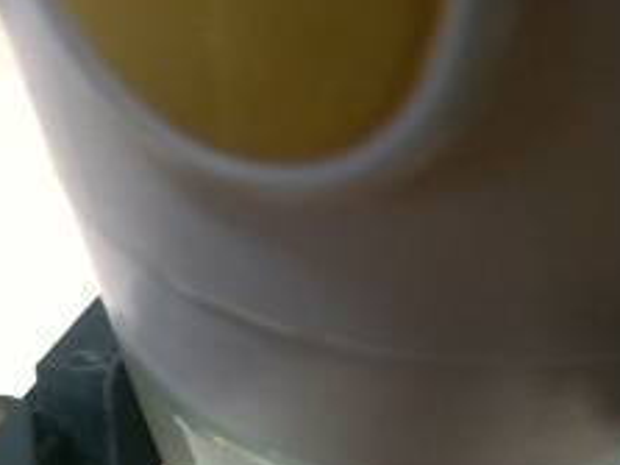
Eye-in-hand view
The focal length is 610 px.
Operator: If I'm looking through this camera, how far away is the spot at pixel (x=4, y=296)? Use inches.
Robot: 6.0 in.
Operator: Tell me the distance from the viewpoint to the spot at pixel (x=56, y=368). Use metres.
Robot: 0.069 m.
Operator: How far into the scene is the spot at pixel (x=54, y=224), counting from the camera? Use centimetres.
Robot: 17.2 cm.
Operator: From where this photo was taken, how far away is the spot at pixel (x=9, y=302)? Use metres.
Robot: 0.151 m.
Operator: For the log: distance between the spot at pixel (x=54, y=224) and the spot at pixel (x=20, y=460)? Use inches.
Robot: 4.9 in.
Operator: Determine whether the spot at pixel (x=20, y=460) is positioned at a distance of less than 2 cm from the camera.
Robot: No.
